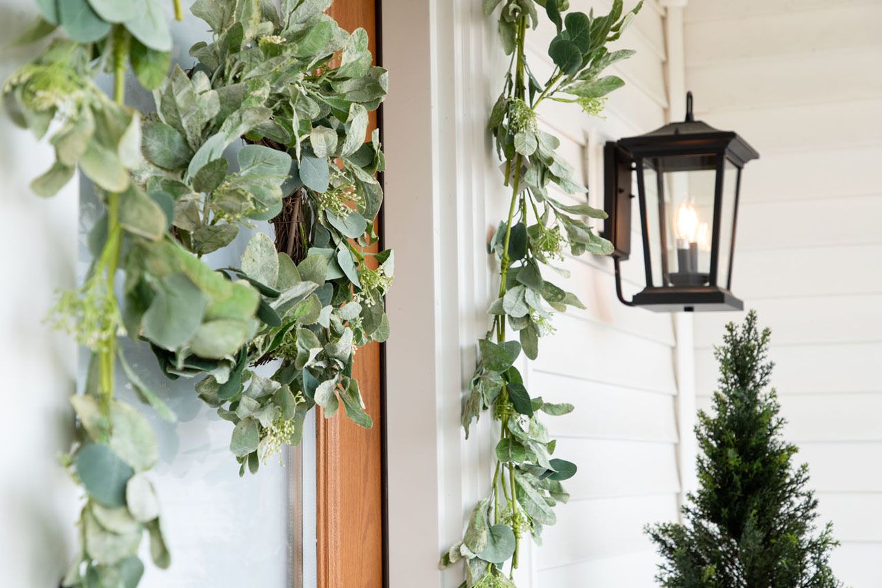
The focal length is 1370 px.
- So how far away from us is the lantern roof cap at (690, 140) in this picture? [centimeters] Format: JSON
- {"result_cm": 268}
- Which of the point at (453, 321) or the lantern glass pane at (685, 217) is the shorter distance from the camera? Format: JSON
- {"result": "point at (453, 321)"}
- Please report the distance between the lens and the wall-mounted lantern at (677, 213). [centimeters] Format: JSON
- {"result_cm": 272}
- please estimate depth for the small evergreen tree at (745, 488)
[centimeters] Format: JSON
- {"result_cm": 256}
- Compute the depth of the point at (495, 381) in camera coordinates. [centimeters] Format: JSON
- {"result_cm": 216}
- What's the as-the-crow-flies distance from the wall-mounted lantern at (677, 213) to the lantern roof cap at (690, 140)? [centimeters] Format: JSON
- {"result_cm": 15}
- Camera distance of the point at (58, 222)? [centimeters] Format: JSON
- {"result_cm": 155}
